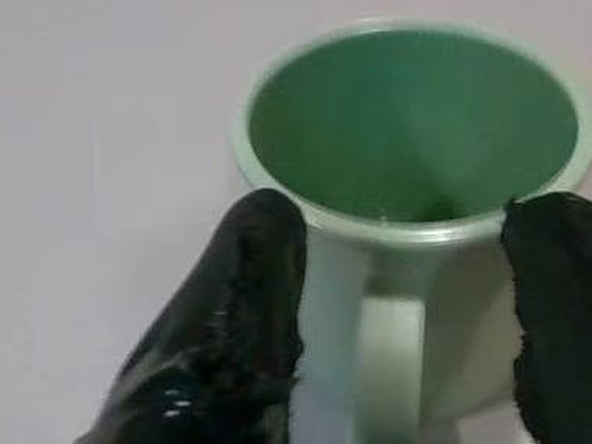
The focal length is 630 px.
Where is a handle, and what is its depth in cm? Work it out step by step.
Location: (391, 321)
Opposite edges: (355, 393), (420, 397)
Size in pixels = √((420 - 355)² + (397 - 393)²) = 65 px
True size ≈ 1.3 cm
Depth = focal length × true size / size in pixels = 630 × 1.3 / 65 = 12.6 cm
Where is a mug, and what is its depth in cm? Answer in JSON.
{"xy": [402, 130], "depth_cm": 20.2}
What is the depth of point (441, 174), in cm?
21.0
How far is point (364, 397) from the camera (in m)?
0.12
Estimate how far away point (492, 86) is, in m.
0.18
